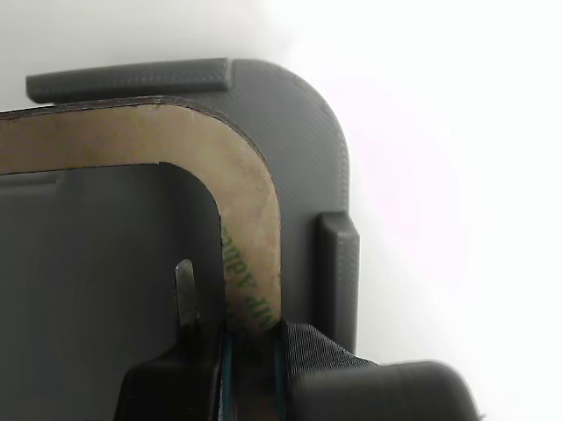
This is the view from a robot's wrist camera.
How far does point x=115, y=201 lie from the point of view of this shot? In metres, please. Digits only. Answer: 0.17
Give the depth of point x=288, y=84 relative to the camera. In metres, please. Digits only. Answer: 0.16
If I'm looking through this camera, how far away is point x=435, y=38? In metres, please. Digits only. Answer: 0.21
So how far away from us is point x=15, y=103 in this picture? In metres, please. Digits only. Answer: 0.21
